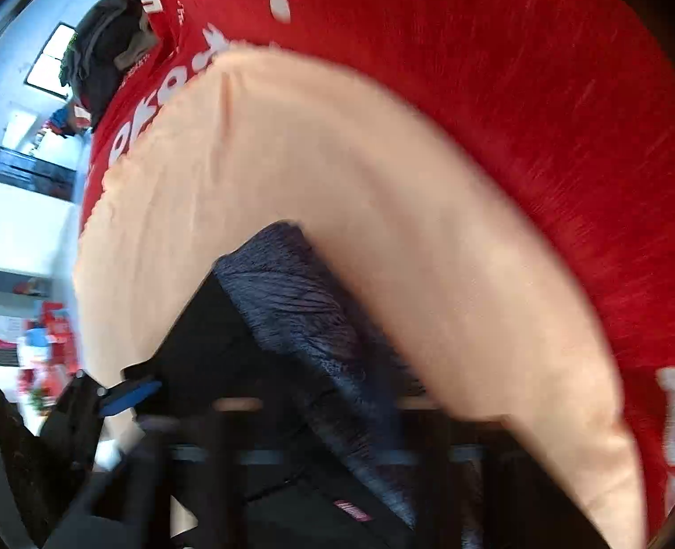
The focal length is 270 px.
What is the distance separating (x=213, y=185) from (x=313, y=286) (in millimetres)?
129

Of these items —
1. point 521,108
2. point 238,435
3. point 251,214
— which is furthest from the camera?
point 251,214

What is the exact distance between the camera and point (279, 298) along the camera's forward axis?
0.360ft

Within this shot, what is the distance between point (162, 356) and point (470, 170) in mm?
221

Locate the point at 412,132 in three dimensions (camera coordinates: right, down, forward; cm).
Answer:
(4.2, -7.9, 13.4)

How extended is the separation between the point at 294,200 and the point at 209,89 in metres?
0.200

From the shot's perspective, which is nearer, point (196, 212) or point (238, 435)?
point (238, 435)

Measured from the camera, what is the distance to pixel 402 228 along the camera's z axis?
0.425ft

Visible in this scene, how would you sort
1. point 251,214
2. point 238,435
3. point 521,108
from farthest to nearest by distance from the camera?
point 251,214 → point 521,108 → point 238,435

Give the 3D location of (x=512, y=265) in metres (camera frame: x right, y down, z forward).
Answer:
(0.083, -0.005, 0.111)

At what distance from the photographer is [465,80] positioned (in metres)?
0.112

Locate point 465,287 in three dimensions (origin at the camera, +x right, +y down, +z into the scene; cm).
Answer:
(5.9, 0.5, 11.6)

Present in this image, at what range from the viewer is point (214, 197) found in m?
0.176

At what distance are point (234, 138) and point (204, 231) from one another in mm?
76

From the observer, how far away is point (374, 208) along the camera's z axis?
0.136m

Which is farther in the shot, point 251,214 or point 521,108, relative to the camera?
point 251,214

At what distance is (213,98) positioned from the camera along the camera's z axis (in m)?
0.208

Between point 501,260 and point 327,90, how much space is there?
0.498 ft

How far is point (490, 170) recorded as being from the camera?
0.118m

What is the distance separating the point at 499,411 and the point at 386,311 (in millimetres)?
75

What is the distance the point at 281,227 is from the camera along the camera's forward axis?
0.123 metres

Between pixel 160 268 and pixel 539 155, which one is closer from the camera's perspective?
pixel 539 155

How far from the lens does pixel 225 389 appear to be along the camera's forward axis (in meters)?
0.130
